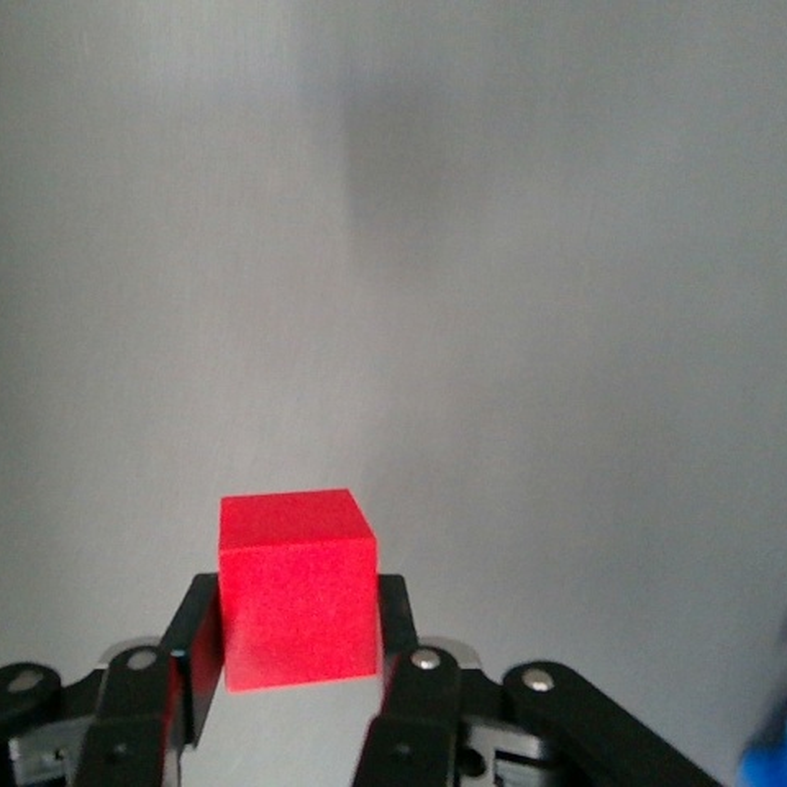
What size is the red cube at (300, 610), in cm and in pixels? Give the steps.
Actual size ≈ 4.7 cm
Edge pixels: (293, 494), (305, 682)
Size in the image = √((305 - 293)² + (682 - 494)²) = 188 px
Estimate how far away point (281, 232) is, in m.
0.28
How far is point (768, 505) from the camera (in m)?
0.30
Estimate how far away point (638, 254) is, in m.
0.27
